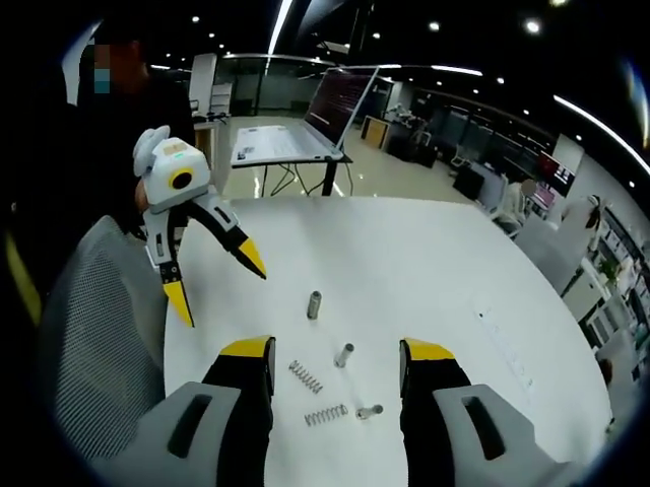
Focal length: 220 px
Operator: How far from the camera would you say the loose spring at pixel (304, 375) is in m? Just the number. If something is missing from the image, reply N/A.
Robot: 0.24
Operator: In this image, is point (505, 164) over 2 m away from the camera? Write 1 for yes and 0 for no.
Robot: 1
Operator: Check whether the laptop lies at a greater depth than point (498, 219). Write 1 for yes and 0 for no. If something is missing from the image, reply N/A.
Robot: 0
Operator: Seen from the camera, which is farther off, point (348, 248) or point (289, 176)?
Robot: point (289, 176)
